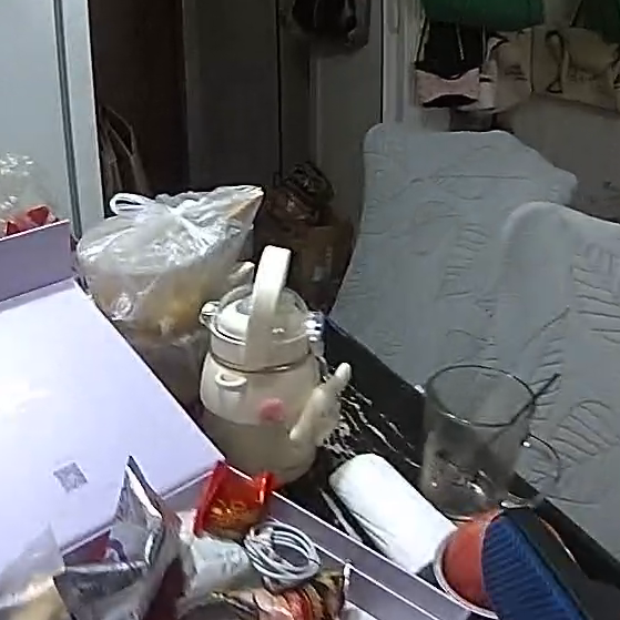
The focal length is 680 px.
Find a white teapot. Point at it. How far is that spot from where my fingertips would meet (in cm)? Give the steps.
Where the fingertips would meet: pixel (210, 492), depth ≈ 13.1 cm
White teapot: pixel (267, 393), depth ≈ 50.9 cm
Ahead = object depth - fingertip depth = 50.9 - 13.1 = 37.8 cm
Right of the fingertips ≈ 4.2 cm
Down from the fingertips ≈ 2.4 cm
Straight-line distance = √(ahead² + right² + down²) = √(37.8² + 4.2² + 2.4²) = 38.1 cm
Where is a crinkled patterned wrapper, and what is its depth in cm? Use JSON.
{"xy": [107, 592], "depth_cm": 33.8}
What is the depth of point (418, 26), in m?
1.89
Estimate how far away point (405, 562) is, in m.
0.44
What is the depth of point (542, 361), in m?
0.63
